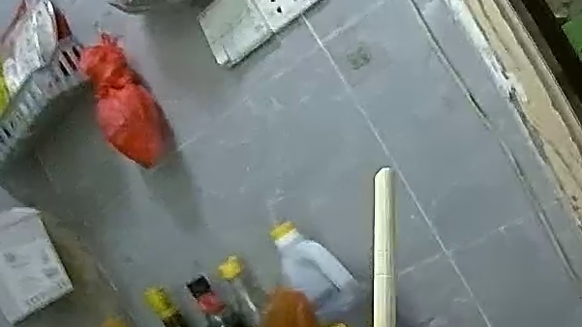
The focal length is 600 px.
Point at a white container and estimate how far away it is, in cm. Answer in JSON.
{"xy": [311, 271], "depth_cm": 72.3}
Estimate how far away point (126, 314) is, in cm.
97.5
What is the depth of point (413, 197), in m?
0.728
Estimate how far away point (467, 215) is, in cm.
71.1
